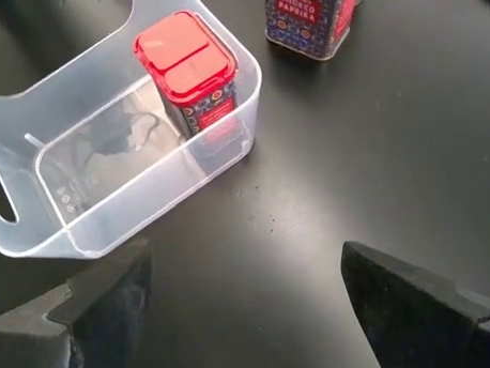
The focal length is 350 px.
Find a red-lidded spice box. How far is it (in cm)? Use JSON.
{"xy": [187, 60], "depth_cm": 21.6}
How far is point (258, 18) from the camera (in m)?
0.33
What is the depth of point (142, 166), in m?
0.30
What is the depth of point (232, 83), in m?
0.22
